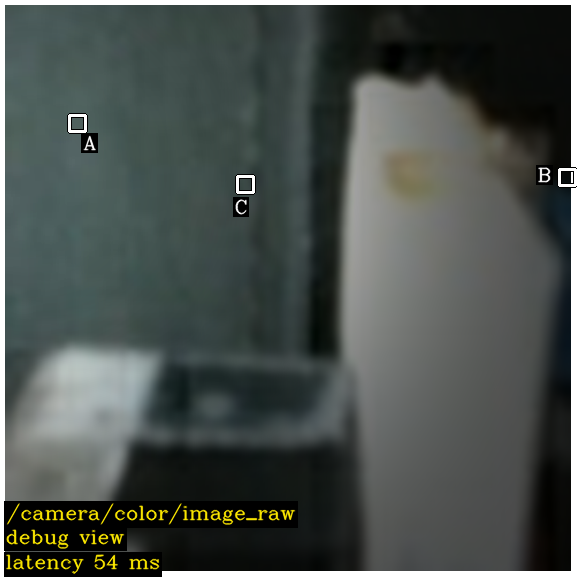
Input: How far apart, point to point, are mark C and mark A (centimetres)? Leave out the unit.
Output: 4.4
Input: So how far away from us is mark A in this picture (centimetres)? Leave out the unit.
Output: 11.3
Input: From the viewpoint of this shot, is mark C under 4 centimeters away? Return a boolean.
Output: False
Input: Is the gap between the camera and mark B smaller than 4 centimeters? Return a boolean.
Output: False
